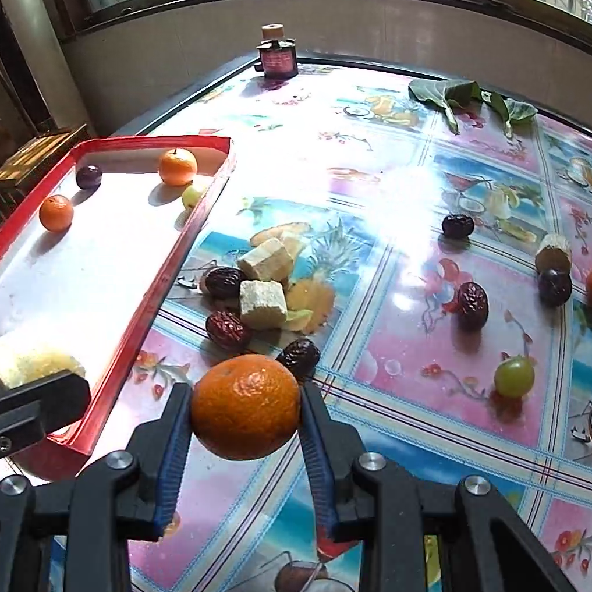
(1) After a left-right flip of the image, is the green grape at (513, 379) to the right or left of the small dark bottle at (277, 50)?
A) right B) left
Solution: B
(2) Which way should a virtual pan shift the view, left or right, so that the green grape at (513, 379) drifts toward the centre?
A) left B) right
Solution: B
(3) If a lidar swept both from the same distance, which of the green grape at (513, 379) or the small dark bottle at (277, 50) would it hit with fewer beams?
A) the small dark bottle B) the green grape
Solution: B
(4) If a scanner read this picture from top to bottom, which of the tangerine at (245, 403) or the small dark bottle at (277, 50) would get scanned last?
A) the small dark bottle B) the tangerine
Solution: B
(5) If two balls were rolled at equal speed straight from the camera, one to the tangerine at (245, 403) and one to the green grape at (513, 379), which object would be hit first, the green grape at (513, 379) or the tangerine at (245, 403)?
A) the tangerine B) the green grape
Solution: A
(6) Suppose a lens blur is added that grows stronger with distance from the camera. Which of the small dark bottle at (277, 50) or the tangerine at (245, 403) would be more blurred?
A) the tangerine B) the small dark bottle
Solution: B
